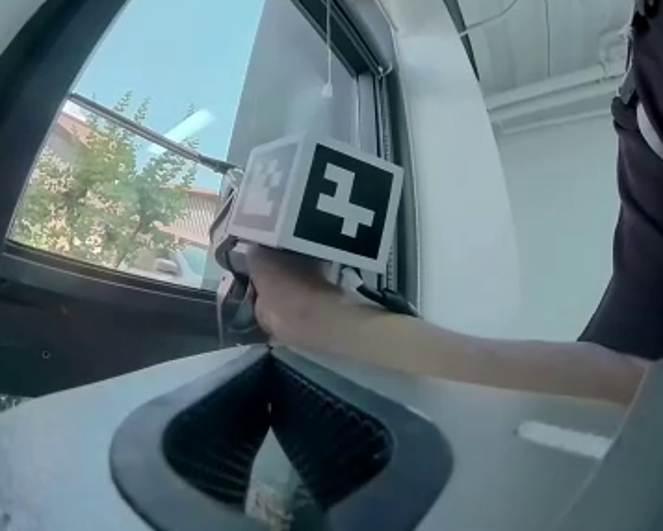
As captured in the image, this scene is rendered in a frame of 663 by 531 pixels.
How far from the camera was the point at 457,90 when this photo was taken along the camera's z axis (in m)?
0.711

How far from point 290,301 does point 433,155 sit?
0.706 m

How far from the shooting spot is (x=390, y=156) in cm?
71.9

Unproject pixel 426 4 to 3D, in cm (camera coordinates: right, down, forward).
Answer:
(42.6, -95.6, 79.7)

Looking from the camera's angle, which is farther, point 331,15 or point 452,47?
point 452,47

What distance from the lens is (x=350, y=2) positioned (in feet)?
1.782

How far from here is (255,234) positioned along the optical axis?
148mm

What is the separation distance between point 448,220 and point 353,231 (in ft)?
1.999

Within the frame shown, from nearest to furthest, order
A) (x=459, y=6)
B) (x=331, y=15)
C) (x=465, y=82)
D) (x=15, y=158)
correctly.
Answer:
1. (x=15, y=158)
2. (x=331, y=15)
3. (x=465, y=82)
4. (x=459, y=6)

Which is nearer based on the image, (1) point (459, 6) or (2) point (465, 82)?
(2) point (465, 82)

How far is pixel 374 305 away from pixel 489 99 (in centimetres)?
222.4

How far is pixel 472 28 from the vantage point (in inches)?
49.90

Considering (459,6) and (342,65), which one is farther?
(459,6)

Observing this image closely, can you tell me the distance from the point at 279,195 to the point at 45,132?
0.175m

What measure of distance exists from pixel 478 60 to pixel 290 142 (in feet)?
6.922

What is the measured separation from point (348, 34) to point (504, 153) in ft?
6.725

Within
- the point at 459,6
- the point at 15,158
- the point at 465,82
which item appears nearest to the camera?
the point at 15,158

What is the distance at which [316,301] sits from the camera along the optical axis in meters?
0.179

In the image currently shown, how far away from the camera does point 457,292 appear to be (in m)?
0.648

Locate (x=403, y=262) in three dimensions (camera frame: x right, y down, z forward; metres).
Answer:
(0.173, -0.005, 0.684)

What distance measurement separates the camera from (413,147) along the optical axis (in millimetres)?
754

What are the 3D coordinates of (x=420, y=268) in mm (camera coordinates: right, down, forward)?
(216, 10, 694)

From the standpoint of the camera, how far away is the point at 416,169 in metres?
0.746
